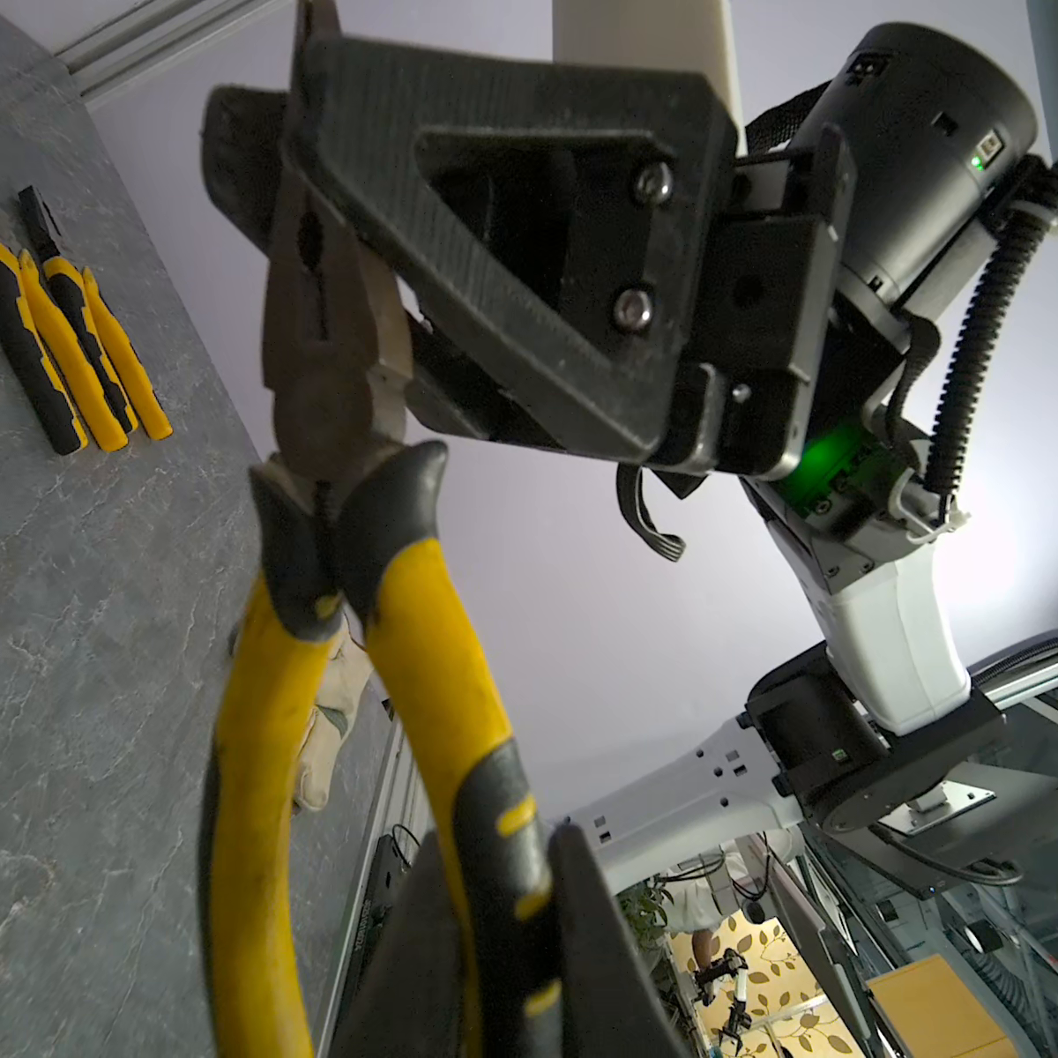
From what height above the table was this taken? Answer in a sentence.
The camera is at 25 cm.

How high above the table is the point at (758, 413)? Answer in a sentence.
It's 29 cm up.

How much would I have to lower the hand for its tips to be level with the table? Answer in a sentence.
The tips are 22 cm up.

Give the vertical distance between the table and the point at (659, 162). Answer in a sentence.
It's 28 cm up.

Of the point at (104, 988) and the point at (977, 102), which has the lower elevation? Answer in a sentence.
The point at (104, 988) is lower.

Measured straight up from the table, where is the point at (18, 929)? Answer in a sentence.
It's 0 cm up.

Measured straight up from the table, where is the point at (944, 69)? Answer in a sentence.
It's 37 cm up.

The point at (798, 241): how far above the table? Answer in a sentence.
It's 30 cm up.

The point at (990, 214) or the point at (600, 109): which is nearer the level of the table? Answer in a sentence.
The point at (600, 109) is lower.

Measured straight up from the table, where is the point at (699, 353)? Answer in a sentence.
Its height is 28 cm.

